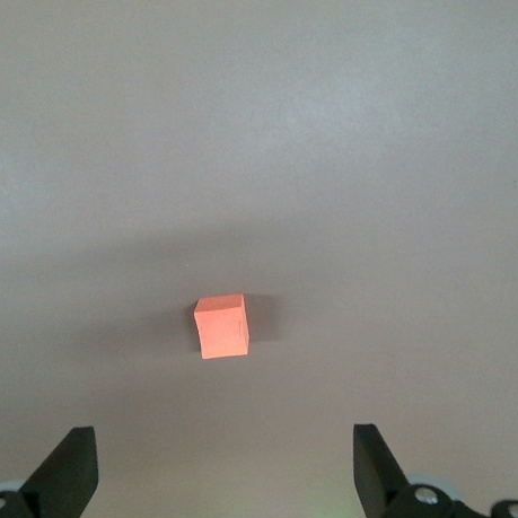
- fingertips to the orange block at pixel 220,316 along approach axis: 0.38 m
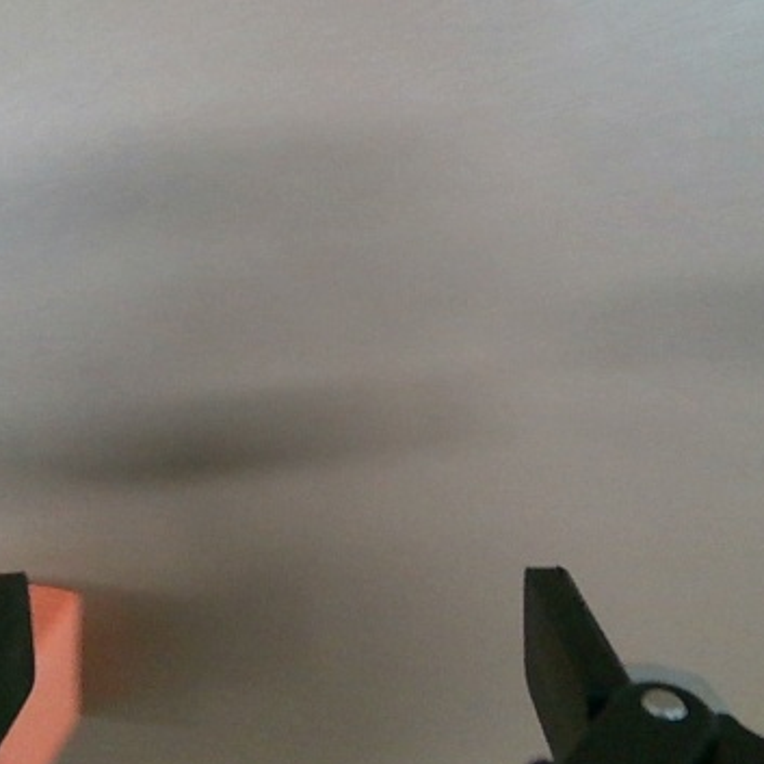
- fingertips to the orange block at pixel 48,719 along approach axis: 0.15 m
